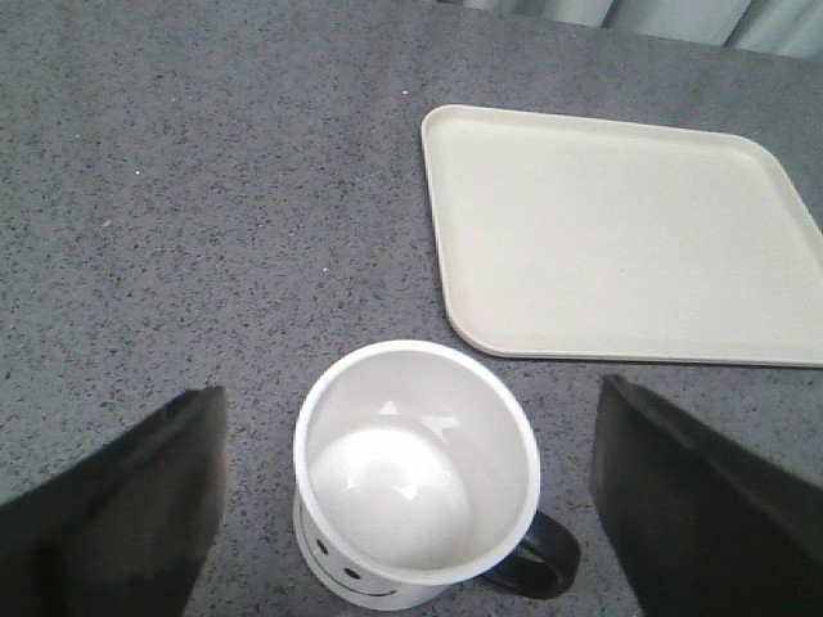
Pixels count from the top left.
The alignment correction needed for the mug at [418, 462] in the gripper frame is 0.2 inches right and 5.0 inches down.
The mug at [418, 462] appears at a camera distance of 12.7 inches.
